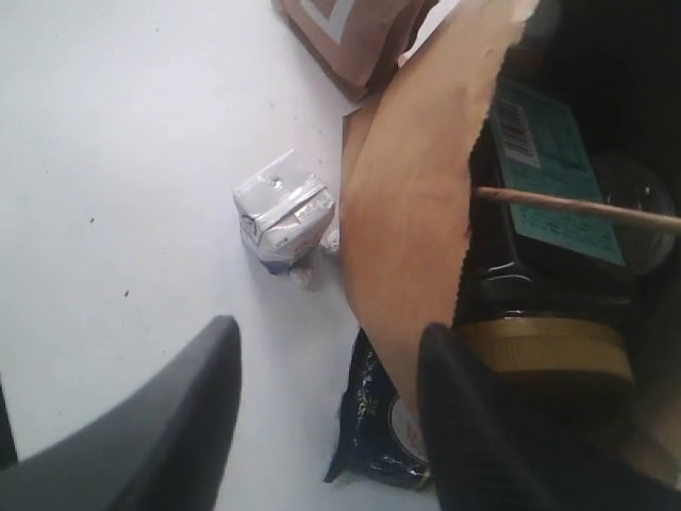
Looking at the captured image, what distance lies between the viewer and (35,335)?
1.156 ft

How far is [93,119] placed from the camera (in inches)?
15.78

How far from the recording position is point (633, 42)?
30.1cm

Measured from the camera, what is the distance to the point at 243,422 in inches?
13.83

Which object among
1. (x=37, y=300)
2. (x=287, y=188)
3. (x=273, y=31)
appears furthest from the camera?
(x=273, y=31)

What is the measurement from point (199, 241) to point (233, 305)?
0.05 metres

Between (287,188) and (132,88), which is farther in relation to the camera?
(132,88)

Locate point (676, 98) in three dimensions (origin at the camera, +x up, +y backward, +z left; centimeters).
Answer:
(7.3, -29.0, -18.5)

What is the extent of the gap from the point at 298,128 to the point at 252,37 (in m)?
0.09

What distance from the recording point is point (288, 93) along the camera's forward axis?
1.405 ft

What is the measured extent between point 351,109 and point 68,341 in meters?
0.27

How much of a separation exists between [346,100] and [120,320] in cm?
24.0

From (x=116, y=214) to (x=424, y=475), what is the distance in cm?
27.7

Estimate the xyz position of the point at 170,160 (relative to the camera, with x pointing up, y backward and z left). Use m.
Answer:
(0.055, -0.399, 0.128)

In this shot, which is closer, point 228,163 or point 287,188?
point 287,188

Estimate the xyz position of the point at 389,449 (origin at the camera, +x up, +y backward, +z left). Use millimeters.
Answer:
(-140, -341, -33)

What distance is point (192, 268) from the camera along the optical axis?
0.38 metres

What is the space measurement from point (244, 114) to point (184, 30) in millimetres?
90

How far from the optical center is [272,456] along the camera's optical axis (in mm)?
348

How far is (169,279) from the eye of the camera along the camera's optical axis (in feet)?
1.22

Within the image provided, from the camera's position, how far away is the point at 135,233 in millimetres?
380

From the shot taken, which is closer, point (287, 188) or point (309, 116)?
point (287, 188)

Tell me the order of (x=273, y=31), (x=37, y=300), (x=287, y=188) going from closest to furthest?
(x=287, y=188)
(x=37, y=300)
(x=273, y=31)
